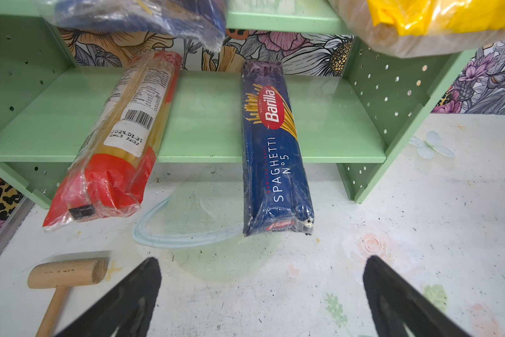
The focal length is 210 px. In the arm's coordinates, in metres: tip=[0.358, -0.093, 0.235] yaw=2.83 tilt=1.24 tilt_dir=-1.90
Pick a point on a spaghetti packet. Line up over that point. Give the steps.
Spaghetti packet: pixel (275, 152)
Where the gripper would land: (247, 334)
Error right in the image ≈ 0.017 m
Error up in the image ≈ 0.117 m
Image right, in the arm's axes = (cos(yaw), sin(yaw)) = (cos(2.83), sin(2.83)) = (-0.952, 0.307)
Image up, in the arm's axes = (-sin(yaw), cos(yaw)) = (-0.307, -0.952)
Move = error right × image right + error up × image up = 0.017 × (-0.952, 0.307) + 0.117 × (-0.307, -0.952) = (-0.052, -0.106) m
New position = tip + move = (0.358, -0.093) + (-0.052, -0.106) = (0.306, -0.199) m
Distance to move = √((-0.052)² + (-0.106)²) = 0.118 m
Lined up before the move (within 0.02 m)? 0.118 ≥ 0.02, so no
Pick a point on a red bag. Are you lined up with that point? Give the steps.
Red bag: pixel (123, 132)
Where the gripper would land: (247, 334)
Error right in the image ≈ -0.138 m
Error up in the image ≈ 0.135 m
Image right, in the arm's axes = (cos(yaw), sin(yaw)) = (cos(2.83), sin(2.83)) = (-0.952, 0.307)
Image up, in the arm's axes = (-sin(yaw), cos(yaw)) = (-0.307, -0.952)
Move = error right × image right + error up × image up = -0.138 × (-0.952, 0.307) + 0.135 × (-0.307, -0.952) = (0.090, -0.171) m
New position = tip + move = (0.358, -0.093) + (0.090, -0.171) = (0.448, -0.264) m
Distance to move = √(0.090² + (-0.171)²) = 0.193 m
Lined up (within 0.02 m)? 0.193 ≥ 0.02, so no
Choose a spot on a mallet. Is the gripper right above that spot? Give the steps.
Mallet: pixel (68, 272)
Where the gripper would land: (247, 334)
Error right in the image ≈ -0.221 m
Error up in the image ≈ 0.052 m
Image right, in the arm's axes = (cos(yaw), sin(yaw)) = (cos(2.83), sin(2.83)) = (-0.952, 0.307)
Image up, in the arm's axes = (-sin(yaw), cos(yaw)) = (-0.307, -0.952)
Move = error right × image right + error up × image up = -0.221 × (-0.952, 0.307) + 0.052 × (-0.307, -0.952) = (0.194, -0.117) m
New position = tip + move = (0.358, -0.093) + (0.194, -0.117) = (0.552, -0.210) m
Distance to move = √(0.194² + (-0.117)²) = 0.227 m
Lined up (within 0.02 m)? 0.227 ≥ 0.02, so no
